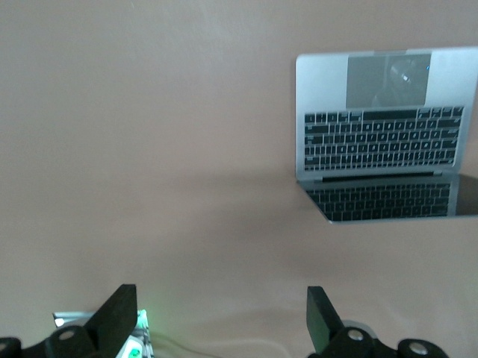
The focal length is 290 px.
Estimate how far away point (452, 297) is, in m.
0.612
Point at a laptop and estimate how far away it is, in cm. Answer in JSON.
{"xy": [384, 117], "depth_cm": 49.2}
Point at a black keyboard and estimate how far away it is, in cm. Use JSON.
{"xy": [359, 139], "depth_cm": 50.2}
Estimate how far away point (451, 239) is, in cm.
57.1
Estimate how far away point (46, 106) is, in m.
0.480
